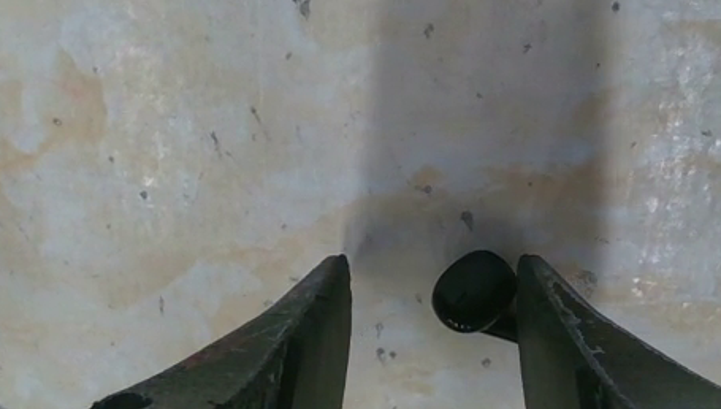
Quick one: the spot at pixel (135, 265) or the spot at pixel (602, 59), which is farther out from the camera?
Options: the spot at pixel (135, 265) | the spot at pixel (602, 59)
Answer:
the spot at pixel (135, 265)
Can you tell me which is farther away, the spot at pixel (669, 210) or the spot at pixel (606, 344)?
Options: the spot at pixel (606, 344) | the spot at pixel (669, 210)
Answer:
the spot at pixel (669, 210)
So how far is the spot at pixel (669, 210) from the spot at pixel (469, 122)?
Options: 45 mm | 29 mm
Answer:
45 mm
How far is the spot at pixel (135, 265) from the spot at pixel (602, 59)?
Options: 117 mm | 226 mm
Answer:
117 mm
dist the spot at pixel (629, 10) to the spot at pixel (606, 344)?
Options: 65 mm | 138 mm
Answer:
65 mm
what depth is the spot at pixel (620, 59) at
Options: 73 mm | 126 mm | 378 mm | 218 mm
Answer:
126 mm
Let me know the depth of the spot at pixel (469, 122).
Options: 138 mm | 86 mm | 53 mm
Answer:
138 mm
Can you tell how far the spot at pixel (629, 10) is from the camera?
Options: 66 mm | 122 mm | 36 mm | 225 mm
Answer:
122 mm
